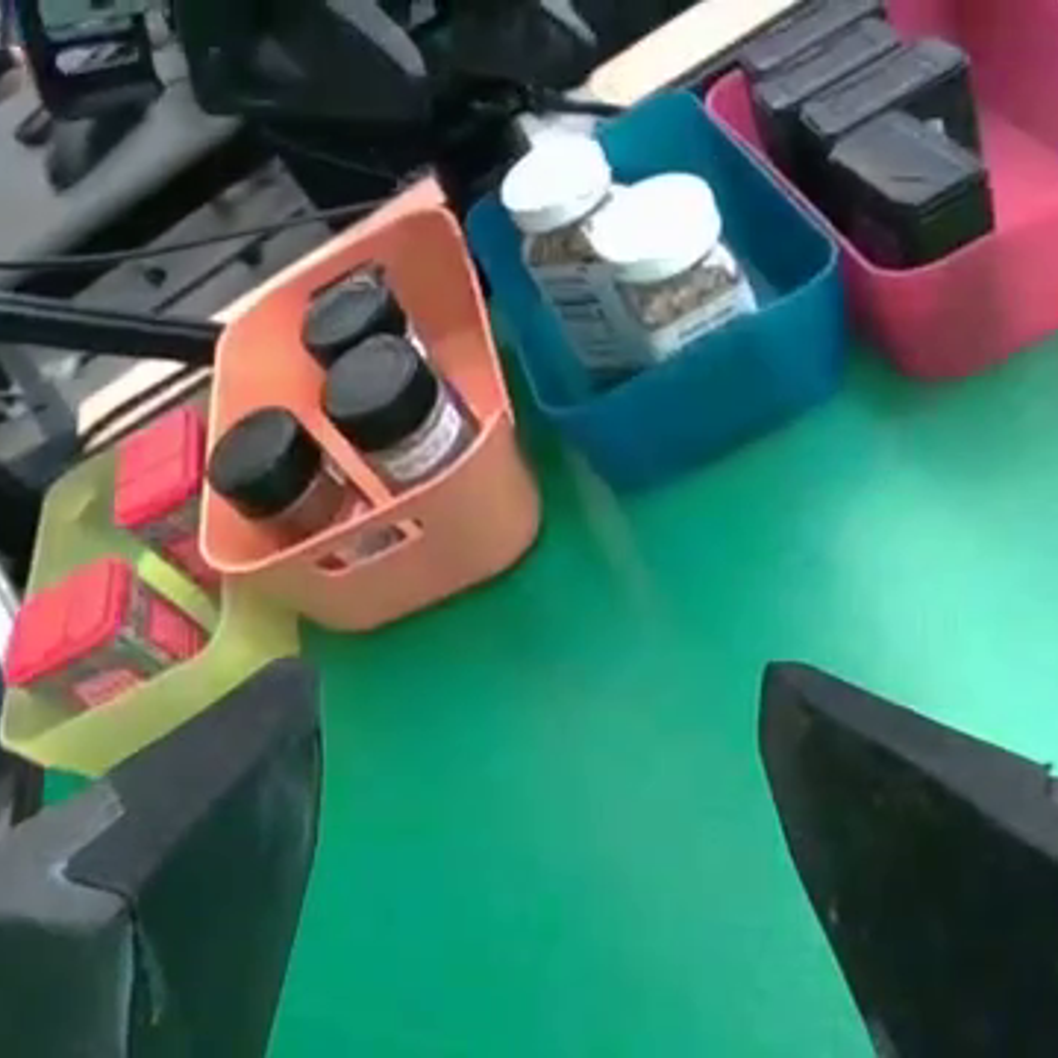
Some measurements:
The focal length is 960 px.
1. In image coordinates, is the small jar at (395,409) located right or left of the blue tray at (759,368)?
left
2. Is the small jar too wide for fingers limited to a 9 centimeters opening? (yes/no)
No.
